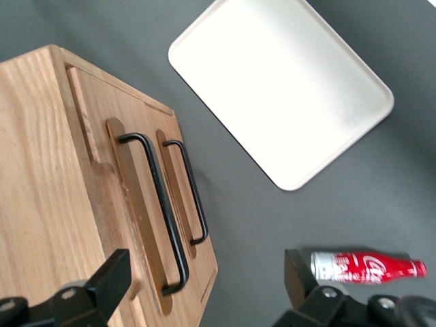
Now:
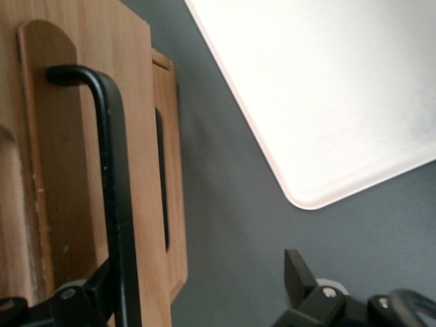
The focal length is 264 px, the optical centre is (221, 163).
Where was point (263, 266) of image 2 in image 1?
[271, 240]
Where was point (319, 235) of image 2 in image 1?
[304, 206]
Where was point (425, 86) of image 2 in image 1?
[344, 91]
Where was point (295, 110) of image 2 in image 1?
[266, 122]
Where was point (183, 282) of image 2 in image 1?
[216, 270]
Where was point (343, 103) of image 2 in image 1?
[297, 111]
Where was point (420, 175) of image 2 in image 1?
[358, 147]
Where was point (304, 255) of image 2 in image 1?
[298, 224]
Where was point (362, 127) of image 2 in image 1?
[312, 124]
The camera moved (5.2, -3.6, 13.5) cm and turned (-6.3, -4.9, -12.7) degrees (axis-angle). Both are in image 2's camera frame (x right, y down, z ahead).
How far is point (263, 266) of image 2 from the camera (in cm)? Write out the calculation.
Same point in image 1: (271, 240)
Lens distortion: small
Corrected for the turn = (271, 240) rotated by (6.3, 4.9, 12.7) degrees = (278, 222)
Parallax in y = 222 - 266 = -44 px
Pixels from centre = 222 - 163 = 59 px
Depth = (focal length · move down - pixels from centre · move ahead) / parallax = (264 · (-3.6) - 59 · 13.5) / (-44) = (-950.4 - 796.5) / (-44) = -1746.9 / (-44) = 39.7 cm
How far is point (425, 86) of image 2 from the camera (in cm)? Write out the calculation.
Same point in image 1: (344, 91)
Lens distortion: small
Corrected for the turn = (344, 91) rotated by (6.3, 4.9, 12.7) degrees = (395, 89)
Parallax in x = 395 - 425 = -30 px
Pixels from centre = 395 - 221 = 174 px
Depth = (focal length · move right - pixels from centre · move ahead) / parallax = (264 · 5.2 - 174 · 13.5) / (-30) = (1372.8 - 2349) / (-30) = -976.2 / (-30) = 32.5 cm
